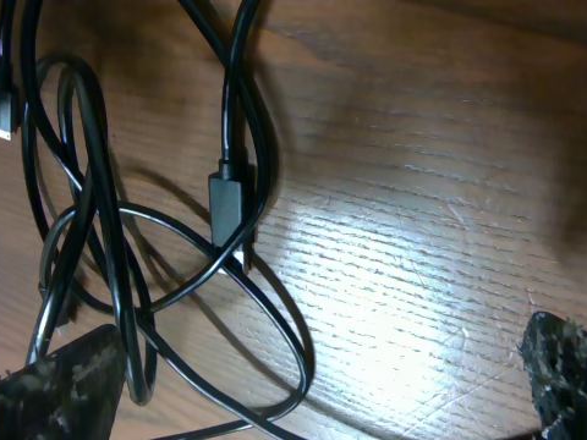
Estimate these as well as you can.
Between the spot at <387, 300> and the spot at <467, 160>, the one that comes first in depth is the spot at <467, 160>.
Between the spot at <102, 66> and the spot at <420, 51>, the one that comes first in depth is the spot at <420, 51>.
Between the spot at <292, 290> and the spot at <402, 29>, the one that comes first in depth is the spot at <402, 29>.
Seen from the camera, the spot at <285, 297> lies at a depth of 15 cm.
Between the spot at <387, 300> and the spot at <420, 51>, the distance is 8 cm.
